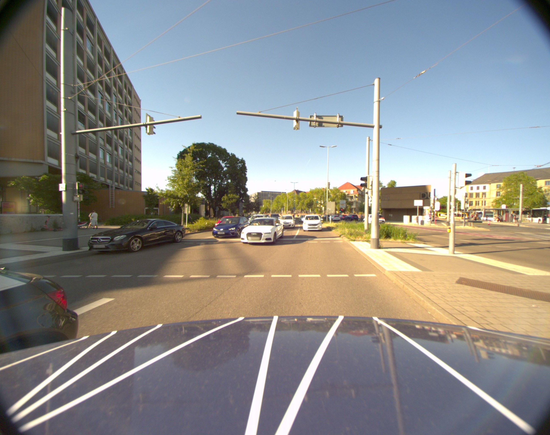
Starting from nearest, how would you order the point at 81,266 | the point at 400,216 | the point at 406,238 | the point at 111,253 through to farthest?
1. the point at 81,266
2. the point at 111,253
3. the point at 406,238
4. the point at 400,216

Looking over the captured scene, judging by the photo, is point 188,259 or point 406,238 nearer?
point 188,259

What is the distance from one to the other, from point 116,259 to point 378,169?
11279 mm

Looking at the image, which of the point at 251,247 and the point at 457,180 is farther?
the point at 251,247

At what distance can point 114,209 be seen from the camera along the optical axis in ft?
98.0

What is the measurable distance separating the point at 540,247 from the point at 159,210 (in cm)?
4030

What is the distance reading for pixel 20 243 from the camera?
10.4m

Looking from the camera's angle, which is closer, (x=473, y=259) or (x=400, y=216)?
(x=473, y=259)

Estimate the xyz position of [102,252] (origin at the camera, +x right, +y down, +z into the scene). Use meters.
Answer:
(-7.04, 1.32, 7.85)

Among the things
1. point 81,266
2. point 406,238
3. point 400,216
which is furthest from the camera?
point 400,216

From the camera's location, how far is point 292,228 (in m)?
21.7

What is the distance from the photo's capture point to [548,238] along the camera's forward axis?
45.2 ft

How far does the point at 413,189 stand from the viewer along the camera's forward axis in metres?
40.9

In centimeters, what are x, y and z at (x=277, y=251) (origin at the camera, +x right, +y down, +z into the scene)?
(4, 144, 880)

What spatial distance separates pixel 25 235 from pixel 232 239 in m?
14.0

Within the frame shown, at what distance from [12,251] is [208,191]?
132 ft

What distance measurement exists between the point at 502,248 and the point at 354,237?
22.3ft

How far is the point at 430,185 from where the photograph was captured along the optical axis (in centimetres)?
3922

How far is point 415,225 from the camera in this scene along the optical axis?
25427mm

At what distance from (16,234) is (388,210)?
56336 mm

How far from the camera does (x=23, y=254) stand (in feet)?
27.4

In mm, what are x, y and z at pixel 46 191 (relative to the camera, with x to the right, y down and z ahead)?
(-26944, -3326, 22690)

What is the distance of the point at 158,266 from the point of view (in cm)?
659
